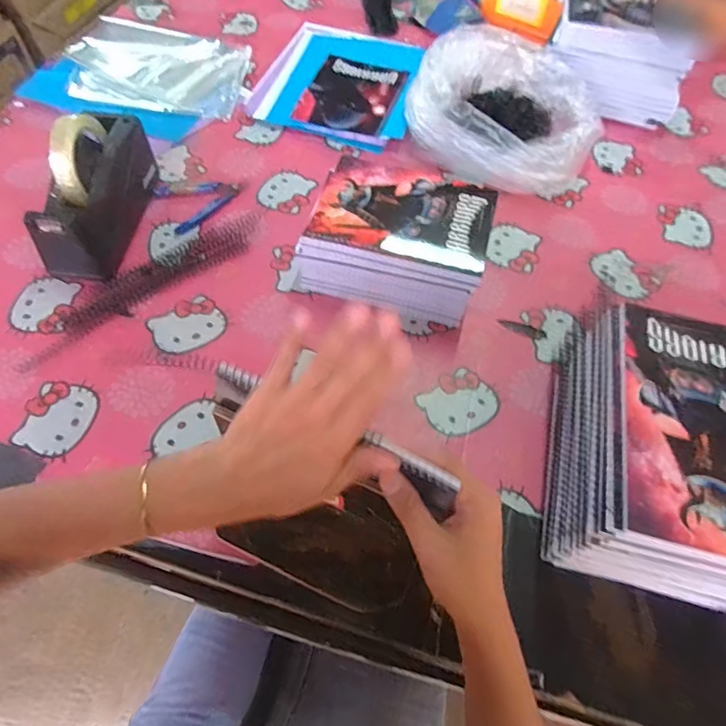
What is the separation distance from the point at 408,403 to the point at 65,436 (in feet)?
1.154

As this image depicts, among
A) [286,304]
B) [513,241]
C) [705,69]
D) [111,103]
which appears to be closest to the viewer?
[286,304]

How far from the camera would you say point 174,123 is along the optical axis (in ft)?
2.504

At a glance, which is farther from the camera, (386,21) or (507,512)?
(386,21)

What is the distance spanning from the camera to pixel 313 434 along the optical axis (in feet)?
1.094

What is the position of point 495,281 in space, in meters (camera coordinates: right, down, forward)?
(0.169, -0.104, 0.633)

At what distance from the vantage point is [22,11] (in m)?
1.895

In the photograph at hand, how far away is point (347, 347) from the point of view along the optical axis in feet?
1.064

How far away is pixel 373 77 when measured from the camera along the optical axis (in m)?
0.842

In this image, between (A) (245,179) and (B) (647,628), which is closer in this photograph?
(B) (647,628)

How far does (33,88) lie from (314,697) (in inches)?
36.35

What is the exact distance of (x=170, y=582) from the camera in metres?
0.450

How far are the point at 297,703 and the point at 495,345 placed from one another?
444 millimetres

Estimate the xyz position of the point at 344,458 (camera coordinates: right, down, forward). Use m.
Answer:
(-0.013, 0.065, 0.336)

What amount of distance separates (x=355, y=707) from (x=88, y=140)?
719 millimetres

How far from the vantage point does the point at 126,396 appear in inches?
20.66

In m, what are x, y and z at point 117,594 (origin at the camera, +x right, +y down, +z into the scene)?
(-0.618, 0.585, 1.248)

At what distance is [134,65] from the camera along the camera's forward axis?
83.6 cm

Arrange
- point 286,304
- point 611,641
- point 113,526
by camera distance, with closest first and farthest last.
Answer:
point 113,526 < point 611,641 < point 286,304

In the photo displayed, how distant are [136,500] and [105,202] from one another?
1.367 ft

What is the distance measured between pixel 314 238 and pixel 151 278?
218 millimetres

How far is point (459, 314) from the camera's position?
59.0 centimetres
